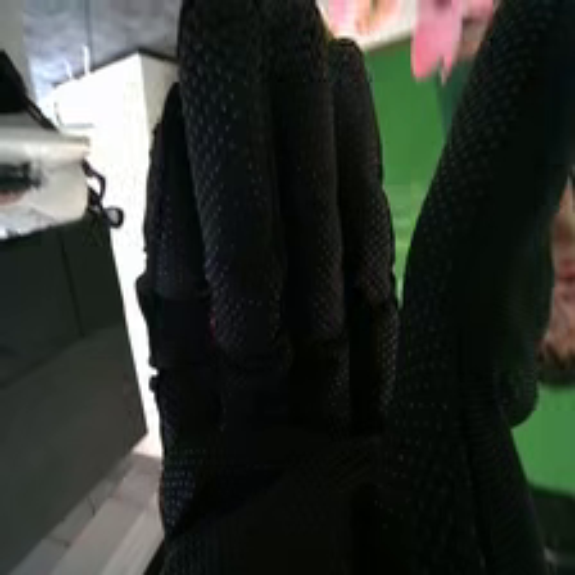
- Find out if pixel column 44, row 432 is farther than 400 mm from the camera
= yep
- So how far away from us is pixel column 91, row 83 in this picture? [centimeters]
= 282.2
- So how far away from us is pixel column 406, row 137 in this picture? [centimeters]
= 128.4
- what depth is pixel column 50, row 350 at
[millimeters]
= 646
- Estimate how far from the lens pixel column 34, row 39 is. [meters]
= 2.346
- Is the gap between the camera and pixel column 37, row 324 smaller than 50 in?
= yep
